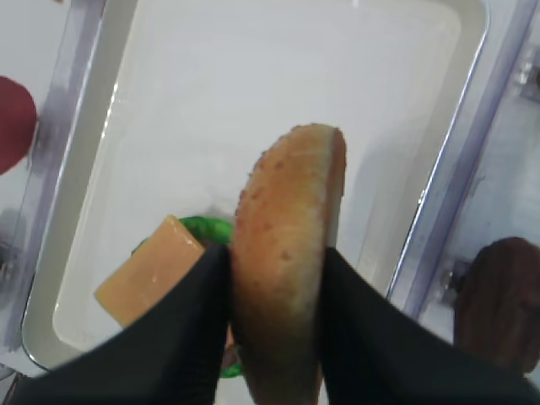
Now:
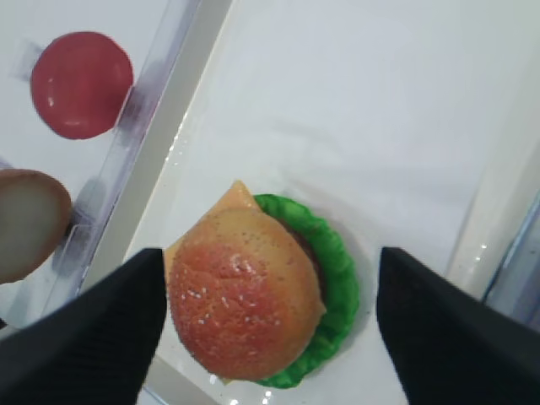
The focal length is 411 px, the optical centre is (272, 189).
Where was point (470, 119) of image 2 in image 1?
[359, 134]
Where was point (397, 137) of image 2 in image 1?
hidden
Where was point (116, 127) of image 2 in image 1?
[26, 157]
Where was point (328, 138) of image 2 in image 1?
[244, 156]
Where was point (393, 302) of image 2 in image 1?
on the gripper
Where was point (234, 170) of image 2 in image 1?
[160, 191]
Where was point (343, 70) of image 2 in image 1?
[250, 93]
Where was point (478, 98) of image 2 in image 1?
[364, 115]
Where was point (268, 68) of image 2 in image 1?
[179, 92]
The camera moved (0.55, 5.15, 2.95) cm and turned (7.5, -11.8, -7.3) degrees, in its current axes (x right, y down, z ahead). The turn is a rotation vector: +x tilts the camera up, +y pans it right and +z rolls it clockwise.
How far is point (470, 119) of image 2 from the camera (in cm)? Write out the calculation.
Same point in image 1: (359, 134)
Lens distortion: small
With the camera's turn undone = (359, 134) rotated by (-7.5, 11.8, 7.3) degrees = (455, 204)
Disparity in y = 204 - 119 = 85 px
Pixels from centre = 204 - 189 = 15 px
Depth = (focal length * move down - pixels from centre * move ahead) / disparity = (411 * 5.15 - 15 * 2.95) / 85 = (2116.65 - 44.25) / 85 = 2072.4 / 85 = 24.4 cm
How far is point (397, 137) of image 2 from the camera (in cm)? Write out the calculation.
Same point in image 1: hidden, so can't triangulate
Depth by eye: about 26.3 cm
